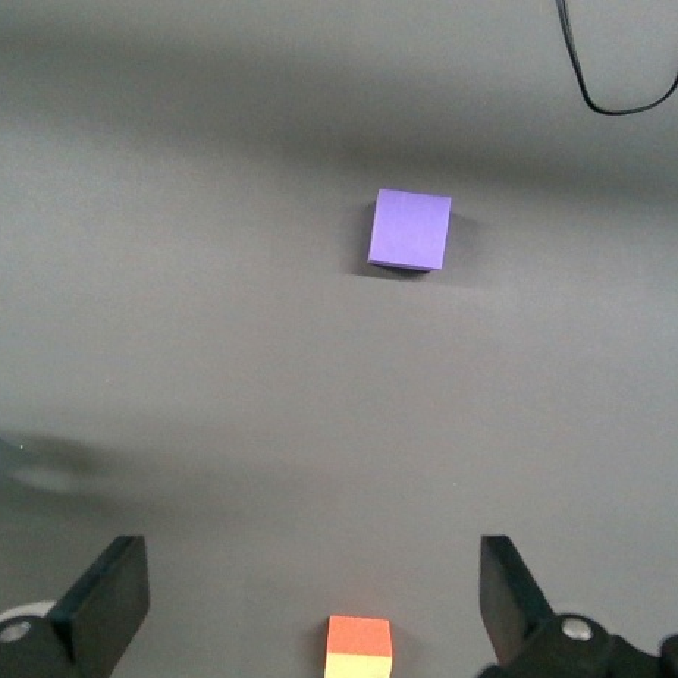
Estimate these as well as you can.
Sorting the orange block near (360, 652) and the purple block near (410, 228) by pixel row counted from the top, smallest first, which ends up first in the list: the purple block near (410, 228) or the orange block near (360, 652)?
the purple block
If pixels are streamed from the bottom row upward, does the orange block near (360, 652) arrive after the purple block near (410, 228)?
no
